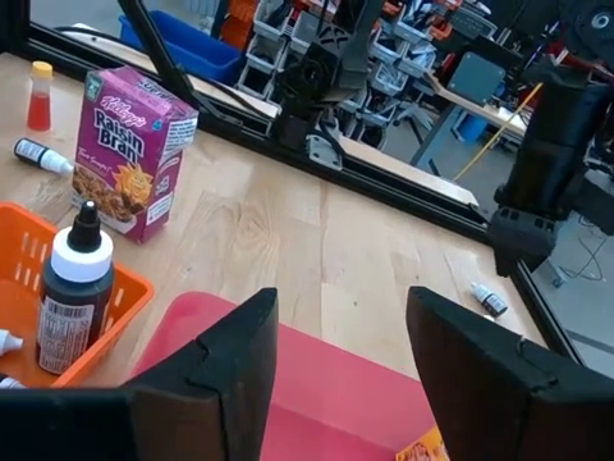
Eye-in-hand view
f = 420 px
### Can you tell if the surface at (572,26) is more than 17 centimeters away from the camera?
Yes

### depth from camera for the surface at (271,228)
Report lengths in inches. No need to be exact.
I'd say 18 inches.

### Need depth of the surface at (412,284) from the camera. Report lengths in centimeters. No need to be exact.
Looks like 48 centimeters.

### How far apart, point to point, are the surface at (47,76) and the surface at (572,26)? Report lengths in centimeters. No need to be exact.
I get 46 centimeters.

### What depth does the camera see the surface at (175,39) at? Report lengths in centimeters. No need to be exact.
Maybe 232 centimeters.

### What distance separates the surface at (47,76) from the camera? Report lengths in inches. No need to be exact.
Close to 15 inches.

